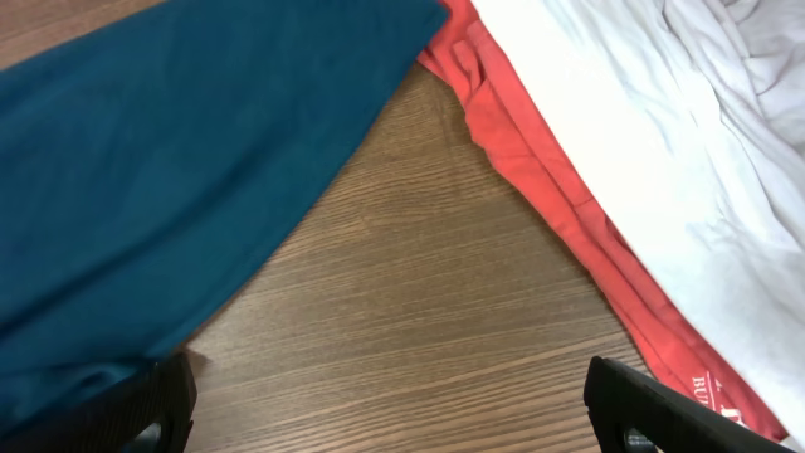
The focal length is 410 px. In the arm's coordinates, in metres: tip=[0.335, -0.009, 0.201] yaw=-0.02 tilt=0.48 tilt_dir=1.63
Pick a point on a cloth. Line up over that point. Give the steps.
Cloth: pixel (694, 180)
Where the gripper would land: (412, 287)
Gap right in the image ~ 0.187 m
Gap up in the image ~ 0.075 m
Image right, in the arm's axes = (cos(yaw), sin(yaw)) = (cos(-0.02), sin(-0.02)) = (1.000, -0.020)
Image up, in the arm's axes = (-sin(yaw), cos(yaw)) = (0.020, 1.000)
Move = gap right * image right + gap up * image up = 0.187 * (1.000, -0.020) + 0.075 * (0.020, 1.000) = (0.189, 0.071) m
Goal = tip + move = (0.335, -0.009) + (0.189, 0.071) = (0.524, 0.062) m
Length of the move = sqrt(0.189**2 + 0.071**2) = 0.202 m
Lined up before the move (within 0.02 m)? 0.202 >= 0.02, so no
